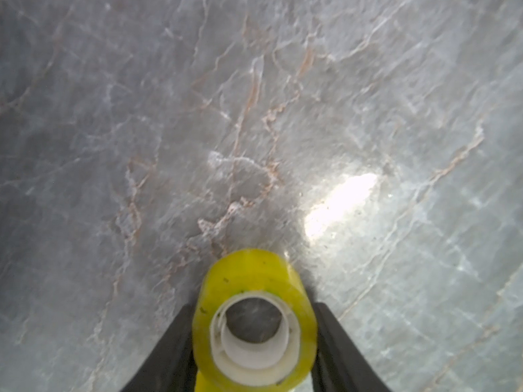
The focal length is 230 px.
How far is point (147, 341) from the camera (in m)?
0.099
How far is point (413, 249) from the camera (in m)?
0.095
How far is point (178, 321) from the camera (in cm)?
8.3
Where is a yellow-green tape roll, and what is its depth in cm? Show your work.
Pixel: (238, 365)
Endpoints: (193, 320), (315, 320)
Apparent size = 315 - 193 = 122 px
Physical size ≈ 4.2 cm
Distance from the camera = focal length · physical size / apparent size = 230 · 4.2 / 122 = 7.9 cm
